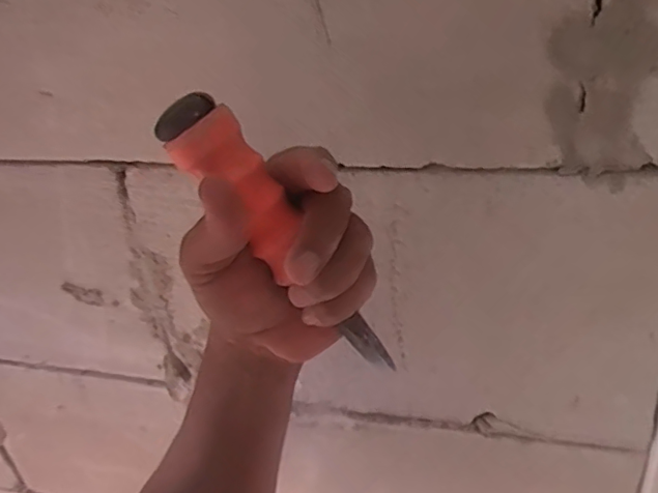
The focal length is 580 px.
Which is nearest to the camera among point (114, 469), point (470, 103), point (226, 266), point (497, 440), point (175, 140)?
point (175, 140)

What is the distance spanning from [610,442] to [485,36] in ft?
0.934

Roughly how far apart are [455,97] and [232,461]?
0.247 metres

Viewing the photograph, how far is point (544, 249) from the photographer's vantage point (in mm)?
336

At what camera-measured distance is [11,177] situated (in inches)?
16.27

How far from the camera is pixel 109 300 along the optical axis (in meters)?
0.452

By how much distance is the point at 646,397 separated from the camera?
0.374 metres

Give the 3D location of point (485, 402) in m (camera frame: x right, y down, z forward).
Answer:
(0.109, 0.108, 0.406)

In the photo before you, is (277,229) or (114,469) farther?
(114,469)

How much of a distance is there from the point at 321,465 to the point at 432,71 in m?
0.339

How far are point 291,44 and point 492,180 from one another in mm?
134

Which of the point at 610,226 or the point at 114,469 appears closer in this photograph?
the point at 610,226

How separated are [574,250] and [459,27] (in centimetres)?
14.0

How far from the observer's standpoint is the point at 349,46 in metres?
0.309

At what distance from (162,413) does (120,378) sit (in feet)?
0.159

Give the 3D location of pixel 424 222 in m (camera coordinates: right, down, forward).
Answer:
(0.057, -0.015, 0.350)

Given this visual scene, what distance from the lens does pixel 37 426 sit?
56.5 cm

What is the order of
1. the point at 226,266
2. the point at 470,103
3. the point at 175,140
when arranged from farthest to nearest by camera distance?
the point at 470,103, the point at 226,266, the point at 175,140

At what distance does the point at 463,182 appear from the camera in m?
0.333

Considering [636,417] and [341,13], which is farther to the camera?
[636,417]

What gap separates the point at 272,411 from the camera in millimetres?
346

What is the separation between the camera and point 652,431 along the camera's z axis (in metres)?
0.384

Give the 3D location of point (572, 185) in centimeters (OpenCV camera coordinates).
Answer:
(13.2, -3.3, 31.6)
